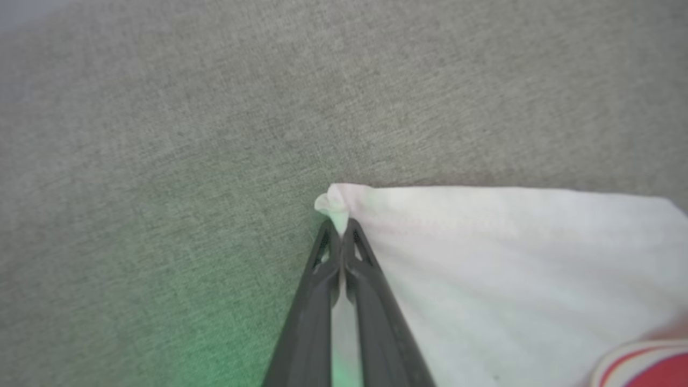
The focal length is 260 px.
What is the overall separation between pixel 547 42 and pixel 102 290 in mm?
202

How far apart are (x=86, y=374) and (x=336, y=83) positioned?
0.149 metres

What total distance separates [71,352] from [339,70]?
0.150m

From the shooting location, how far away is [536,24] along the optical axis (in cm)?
10.6

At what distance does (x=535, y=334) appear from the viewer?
0.091 meters

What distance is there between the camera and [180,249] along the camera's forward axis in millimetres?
96

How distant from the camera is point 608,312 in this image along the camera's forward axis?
93mm

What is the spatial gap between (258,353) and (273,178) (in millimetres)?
67

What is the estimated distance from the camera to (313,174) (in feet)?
0.322

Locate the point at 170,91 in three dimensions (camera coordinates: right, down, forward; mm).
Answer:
(-63, -35, 96)

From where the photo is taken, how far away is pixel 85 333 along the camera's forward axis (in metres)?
0.095

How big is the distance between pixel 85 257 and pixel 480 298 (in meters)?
0.146

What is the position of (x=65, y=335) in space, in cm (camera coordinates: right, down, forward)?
(-10.6, 5.8, 9.4)

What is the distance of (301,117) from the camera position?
0.322 ft

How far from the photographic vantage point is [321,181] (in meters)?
0.098

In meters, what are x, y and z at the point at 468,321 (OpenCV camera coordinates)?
(0.045, 0.048, 0.091)

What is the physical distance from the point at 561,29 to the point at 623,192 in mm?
75

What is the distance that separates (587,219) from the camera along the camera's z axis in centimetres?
9.5
